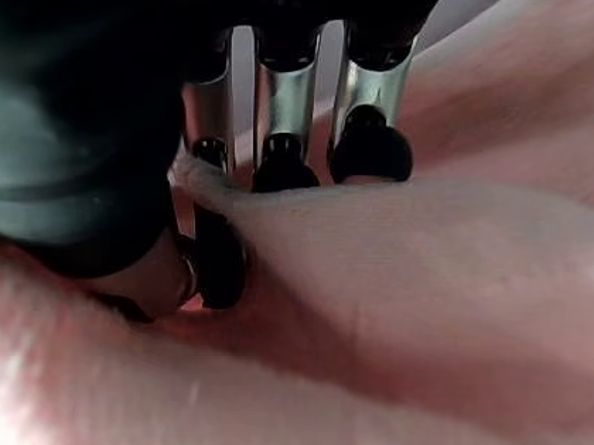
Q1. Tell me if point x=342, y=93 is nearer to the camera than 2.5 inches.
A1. No.

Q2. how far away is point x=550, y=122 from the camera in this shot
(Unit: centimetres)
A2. The depth is 17.6 centimetres.

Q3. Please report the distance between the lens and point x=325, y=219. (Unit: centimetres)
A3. Depth: 10.5 centimetres.

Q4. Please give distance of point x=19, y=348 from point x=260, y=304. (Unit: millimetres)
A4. Straight line: 54 millimetres.

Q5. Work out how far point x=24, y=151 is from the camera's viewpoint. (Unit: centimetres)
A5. It's 5.2 centimetres away.

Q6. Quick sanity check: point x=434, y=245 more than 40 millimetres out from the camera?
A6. Yes.

